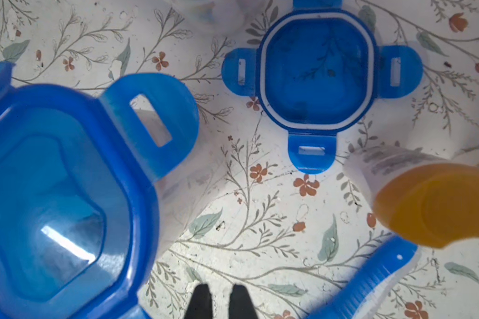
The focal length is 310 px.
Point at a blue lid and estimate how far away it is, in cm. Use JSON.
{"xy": [318, 69], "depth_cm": 22.5}
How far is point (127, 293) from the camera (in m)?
0.101
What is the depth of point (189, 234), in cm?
25.1
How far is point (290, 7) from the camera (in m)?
0.230
